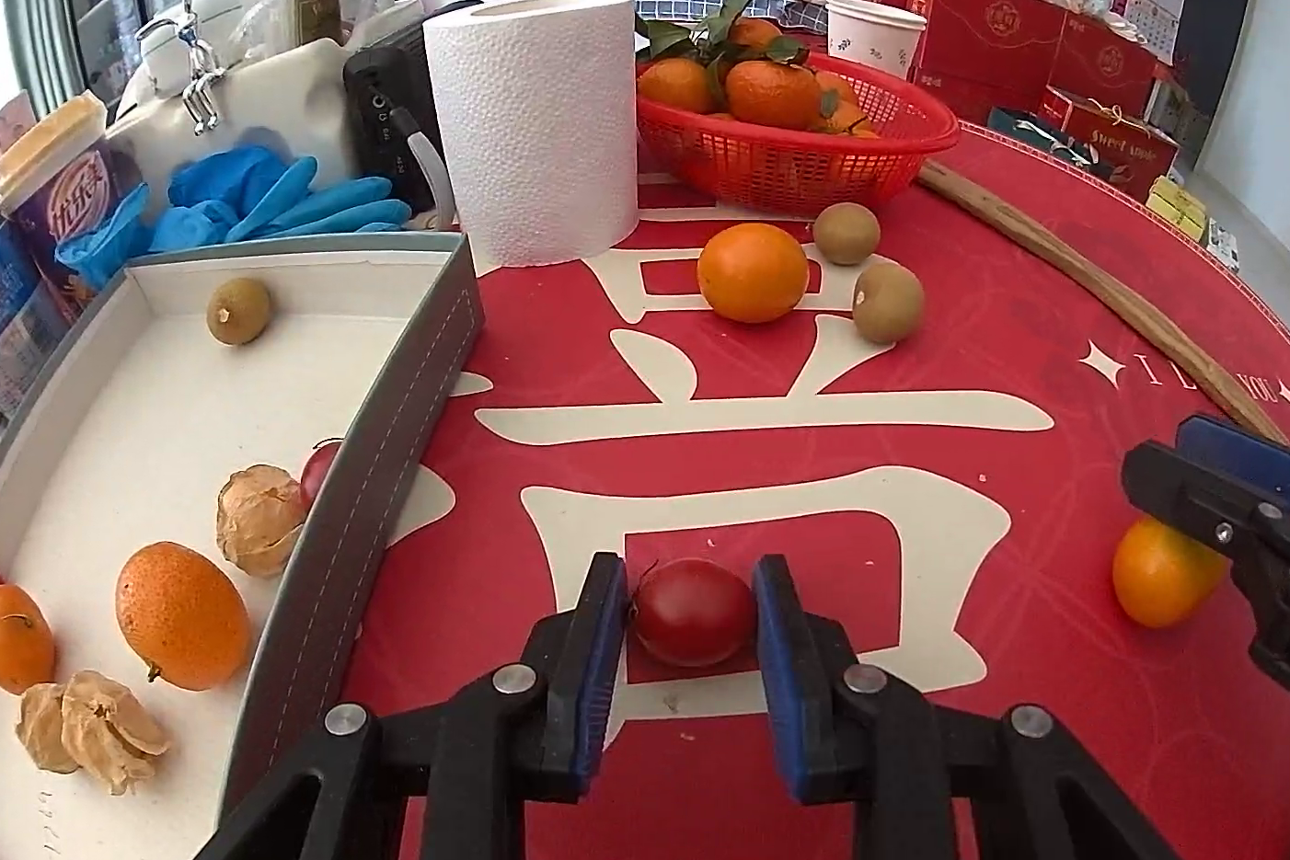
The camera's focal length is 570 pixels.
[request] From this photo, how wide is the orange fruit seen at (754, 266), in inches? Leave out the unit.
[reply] 1.4
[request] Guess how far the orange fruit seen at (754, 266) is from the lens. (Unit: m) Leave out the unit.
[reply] 0.165
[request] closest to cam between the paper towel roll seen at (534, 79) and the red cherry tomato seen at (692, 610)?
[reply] red cherry tomato
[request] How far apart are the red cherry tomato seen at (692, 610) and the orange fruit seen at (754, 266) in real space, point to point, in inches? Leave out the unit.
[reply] 4.1
